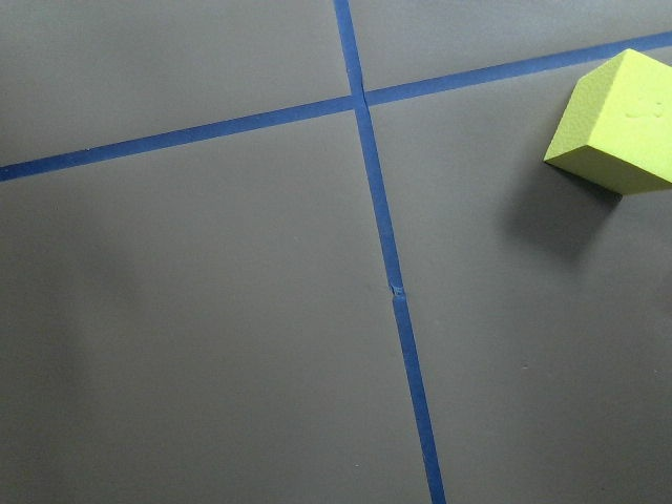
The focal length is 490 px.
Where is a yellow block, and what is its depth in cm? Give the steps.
Location: (618, 122)
Endpoints: (602, 185), (655, 59)
Size in the image = sqrt((655 - 602)^2 + (185 - 59)^2) = 137 px
Physical size ≈ 8.1 cm
Depth = focal length * physical size / size in the image = 490 * 8.1 / 137 = 29.0 cm
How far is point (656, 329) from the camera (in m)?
0.338
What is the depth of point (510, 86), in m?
0.333
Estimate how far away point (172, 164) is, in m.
0.336
